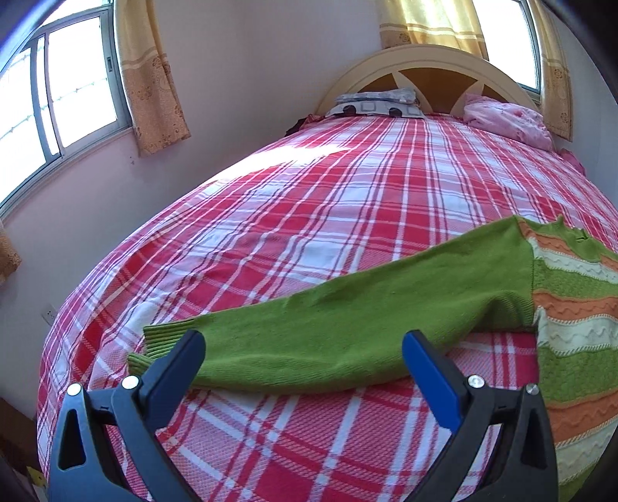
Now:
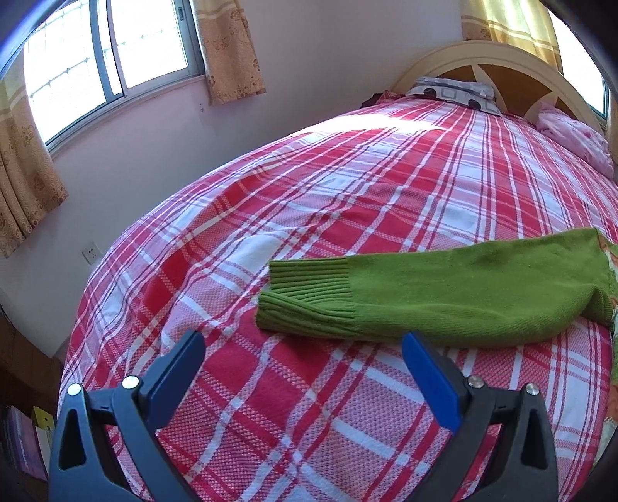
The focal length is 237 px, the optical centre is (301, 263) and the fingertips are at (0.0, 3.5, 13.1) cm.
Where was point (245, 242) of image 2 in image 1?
[136, 309]
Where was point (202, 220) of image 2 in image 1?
[109, 292]
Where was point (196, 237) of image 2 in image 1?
[106, 307]
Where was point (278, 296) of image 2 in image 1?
[139, 356]
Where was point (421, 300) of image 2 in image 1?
[247, 351]
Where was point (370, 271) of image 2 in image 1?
[211, 328]
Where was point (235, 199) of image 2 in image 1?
[135, 268]
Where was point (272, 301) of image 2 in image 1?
[134, 360]
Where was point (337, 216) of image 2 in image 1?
[201, 276]
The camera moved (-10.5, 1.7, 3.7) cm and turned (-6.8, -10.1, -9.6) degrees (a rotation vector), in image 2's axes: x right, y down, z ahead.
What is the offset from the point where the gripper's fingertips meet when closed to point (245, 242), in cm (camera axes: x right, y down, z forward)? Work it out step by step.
In image 1: (136, 309)
Lens distortion: too large to triangulate
Depth: about 23.5 cm
Right of the camera: about -5.8 cm
Down from the camera: about -2.2 cm
Offset = (right, down, depth) - fingertips = (-5.8, -2.2, 23.5) - (0.0, 3.5, 13.1) = (-5.8, -5.7, 10.4) cm
Is that point where the fingertips would close? no
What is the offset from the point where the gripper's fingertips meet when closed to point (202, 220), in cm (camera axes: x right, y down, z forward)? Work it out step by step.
In image 1: (109, 292)
Lens distortion: too large to triangulate
Depth: about 25.4 cm
Right of the camera: about -11.5 cm
Down from the camera: about -5.1 cm
Offset = (right, down, depth) - fingertips = (-11.5, -5.1, 25.4) - (0.0, 3.5, 13.1) = (-11.5, -8.6, 12.3) cm
Is that point where the fingertips would close? no
